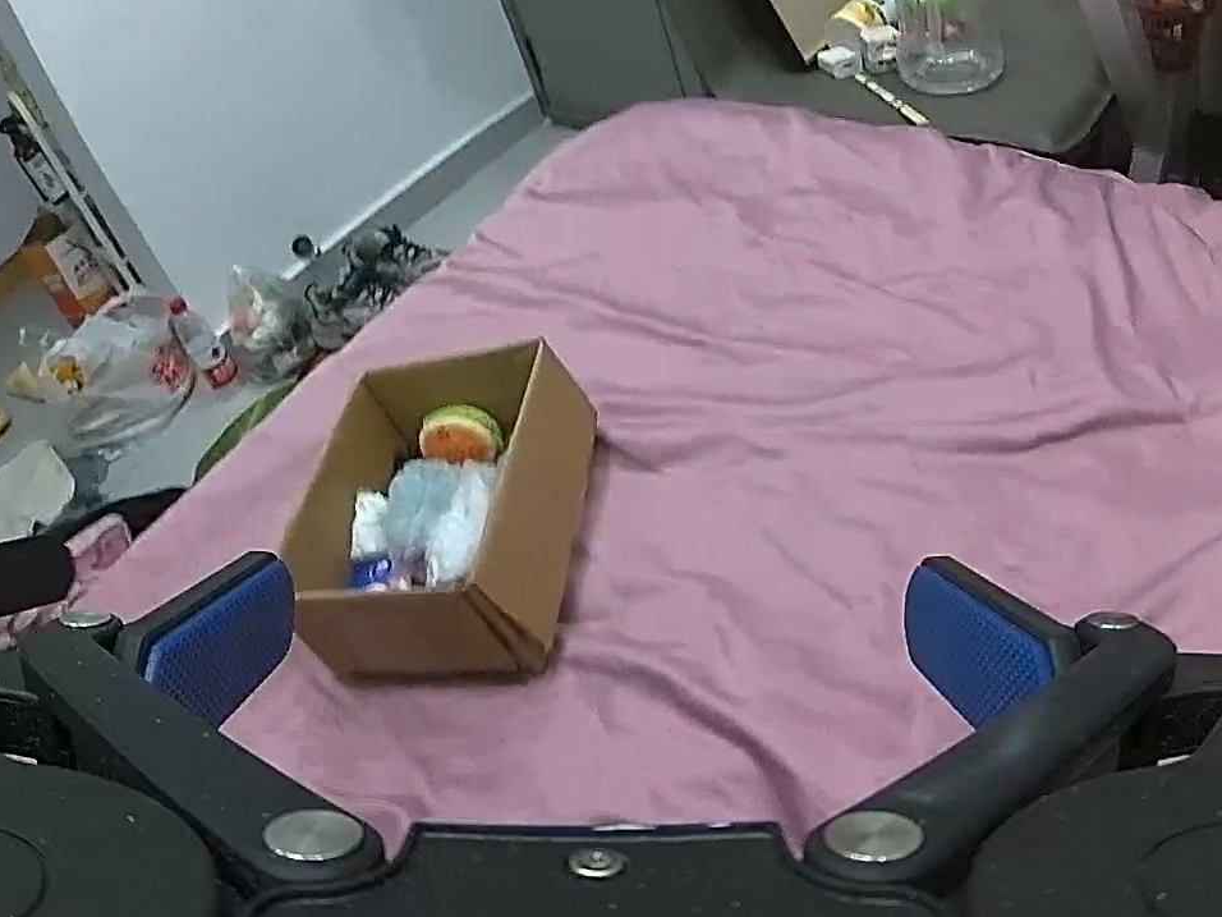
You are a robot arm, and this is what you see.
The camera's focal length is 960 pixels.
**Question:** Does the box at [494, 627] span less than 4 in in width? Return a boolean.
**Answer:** false

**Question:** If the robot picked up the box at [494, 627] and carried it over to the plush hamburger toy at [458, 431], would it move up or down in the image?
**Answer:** up

